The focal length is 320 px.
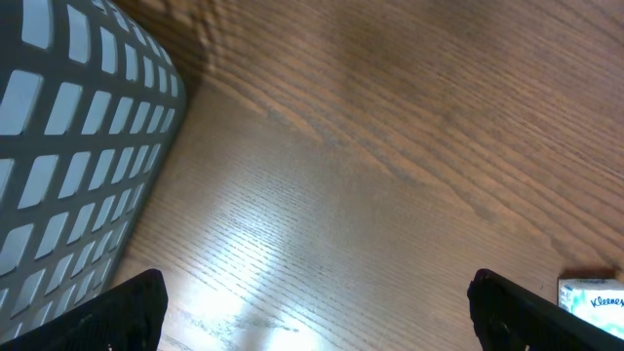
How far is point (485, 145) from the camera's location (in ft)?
0.974

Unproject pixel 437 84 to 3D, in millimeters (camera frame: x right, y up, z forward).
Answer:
(113, 85, 293)

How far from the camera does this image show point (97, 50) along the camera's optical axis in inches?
5.77

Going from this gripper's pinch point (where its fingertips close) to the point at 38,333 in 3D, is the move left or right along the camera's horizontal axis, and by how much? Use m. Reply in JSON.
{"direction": "left", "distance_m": 0.054}

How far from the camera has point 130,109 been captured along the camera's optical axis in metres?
0.190

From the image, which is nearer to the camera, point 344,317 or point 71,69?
point 71,69

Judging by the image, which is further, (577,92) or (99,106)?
(577,92)

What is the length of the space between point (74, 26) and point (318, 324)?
0.303 meters

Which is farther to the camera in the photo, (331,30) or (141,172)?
(331,30)

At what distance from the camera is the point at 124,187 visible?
22.9 centimetres

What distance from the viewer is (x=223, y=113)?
303 millimetres

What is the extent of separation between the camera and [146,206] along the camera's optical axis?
0.314m

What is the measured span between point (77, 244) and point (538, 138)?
1.252ft

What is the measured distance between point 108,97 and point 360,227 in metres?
0.229

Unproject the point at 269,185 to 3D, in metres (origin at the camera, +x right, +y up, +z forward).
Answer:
(-0.044, -0.009, 0.308)

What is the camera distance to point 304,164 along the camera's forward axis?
12.00 inches

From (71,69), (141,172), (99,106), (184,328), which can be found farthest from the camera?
(184,328)

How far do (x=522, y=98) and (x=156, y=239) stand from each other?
0.378 m

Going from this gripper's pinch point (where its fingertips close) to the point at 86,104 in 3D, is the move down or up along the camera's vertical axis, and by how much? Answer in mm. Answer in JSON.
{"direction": "up", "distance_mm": 68}

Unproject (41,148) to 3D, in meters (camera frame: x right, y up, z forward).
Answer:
(-0.118, 0.012, 0.135)

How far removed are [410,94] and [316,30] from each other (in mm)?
106

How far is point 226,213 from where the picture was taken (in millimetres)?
312

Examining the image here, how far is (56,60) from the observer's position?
4.93 inches

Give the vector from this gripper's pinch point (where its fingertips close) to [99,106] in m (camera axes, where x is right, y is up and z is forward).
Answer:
(-0.109, 0.069, 0.066)

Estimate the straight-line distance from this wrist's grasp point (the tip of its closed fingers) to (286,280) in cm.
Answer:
23.5

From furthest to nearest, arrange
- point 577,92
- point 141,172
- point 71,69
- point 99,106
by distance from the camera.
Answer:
1. point 577,92
2. point 141,172
3. point 99,106
4. point 71,69

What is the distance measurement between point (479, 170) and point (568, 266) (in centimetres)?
13.1
